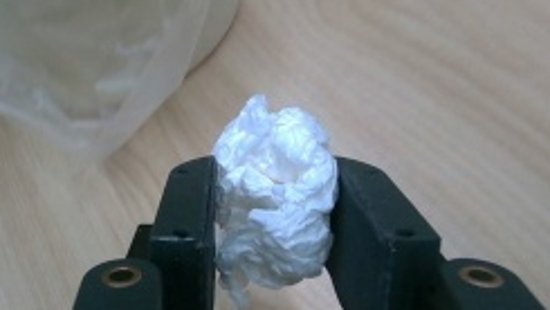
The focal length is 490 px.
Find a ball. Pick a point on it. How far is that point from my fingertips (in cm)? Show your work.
Where the fingertips would meet: pixel (271, 194), depth: about 11.2 cm
Ball: pixel (275, 201), depth: about 9.3 cm
Ahead = object depth - fingertip depth = 9.3 - 11.2 = -1.9 cm
Right of the fingertips: about -0.1 cm
Down from the fingertips: about 0.0 cm
Total distance = sqrt(ahead^2 + right^2 + down^2) = sqrt((-1.9)^2 + (-0.1)^2 + 0.0^2) = 1.9 cm
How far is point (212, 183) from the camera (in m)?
0.094
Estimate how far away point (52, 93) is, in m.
0.172
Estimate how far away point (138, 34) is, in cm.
16.4
